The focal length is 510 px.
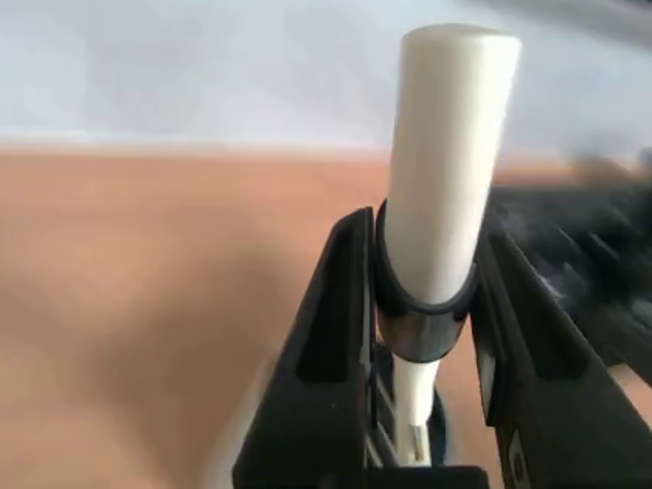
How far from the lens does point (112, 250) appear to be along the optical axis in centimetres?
59.6

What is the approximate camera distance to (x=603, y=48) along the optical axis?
33.83 inches

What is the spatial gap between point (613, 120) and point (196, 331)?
1.00 m

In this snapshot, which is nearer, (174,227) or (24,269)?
(24,269)

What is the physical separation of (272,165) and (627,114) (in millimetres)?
819

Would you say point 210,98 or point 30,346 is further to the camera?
point 210,98

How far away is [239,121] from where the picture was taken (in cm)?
73.5

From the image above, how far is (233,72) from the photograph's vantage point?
0.67 metres

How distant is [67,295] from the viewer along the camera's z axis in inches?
21.42

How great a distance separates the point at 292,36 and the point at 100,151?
0.955 feet

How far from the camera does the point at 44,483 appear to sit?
16.93 inches

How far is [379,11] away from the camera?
661mm

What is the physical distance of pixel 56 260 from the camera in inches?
22.29

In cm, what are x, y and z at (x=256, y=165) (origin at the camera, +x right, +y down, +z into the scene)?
(-10.2, -11.8, 77.4)

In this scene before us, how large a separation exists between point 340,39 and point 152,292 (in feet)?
1.32

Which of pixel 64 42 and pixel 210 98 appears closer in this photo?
pixel 64 42

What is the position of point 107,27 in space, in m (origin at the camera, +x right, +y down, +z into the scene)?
(-0.235, -0.236, 0.575)
